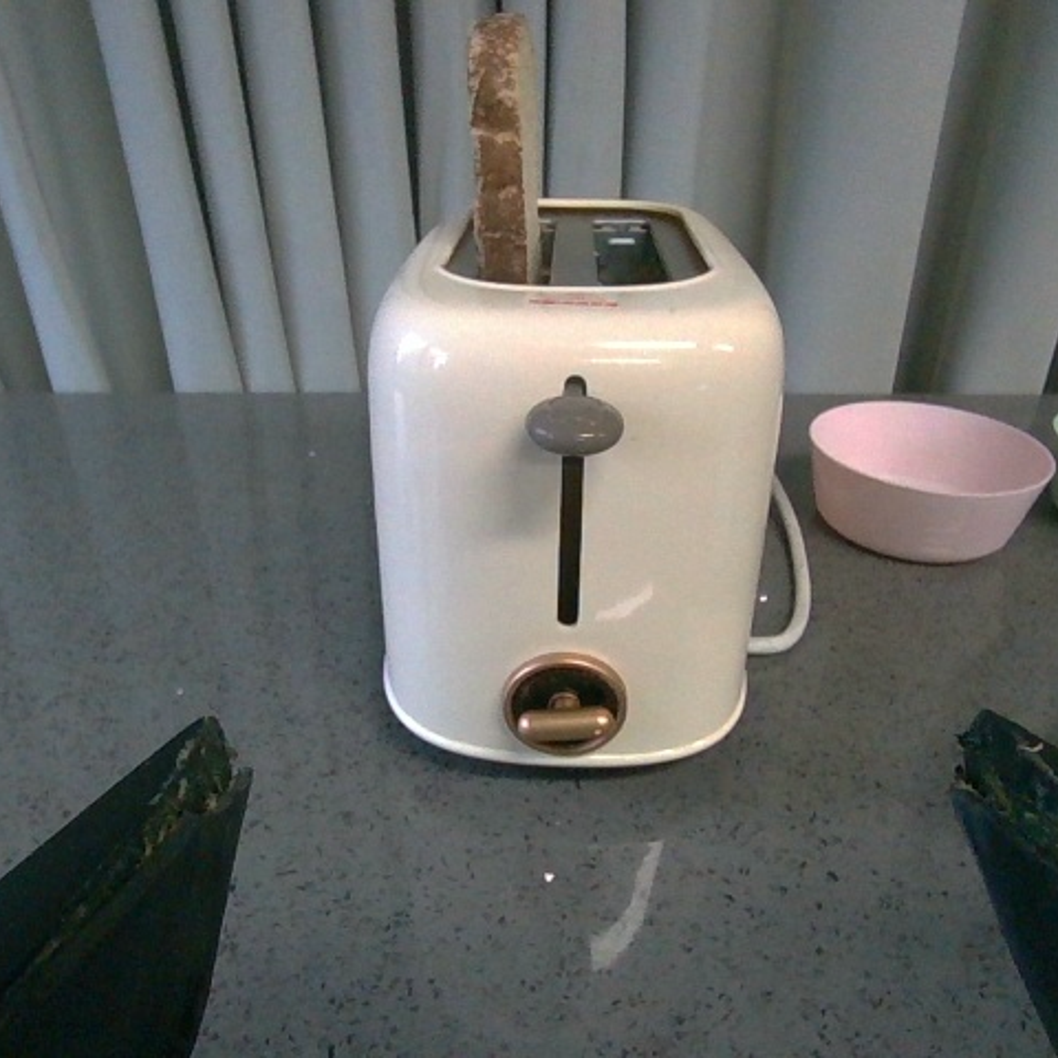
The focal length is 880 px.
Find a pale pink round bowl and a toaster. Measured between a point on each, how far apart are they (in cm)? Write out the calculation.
Pale pink round bowl: pixel (922, 505), depth ≈ 40.3 cm
Toaster: pixel (574, 428), depth ≈ 20.5 cm
Difference in the image plane ≈ 17.7 cm
Depth difference = 40.3 - 20.5 = 19.8 cm
Distance = √(difference in the image plane² + depth difference²) = √(17.7² + 19.8²) = 26.6 cm
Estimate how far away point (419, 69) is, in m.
0.531
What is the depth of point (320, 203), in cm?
57.0
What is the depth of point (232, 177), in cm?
55.9
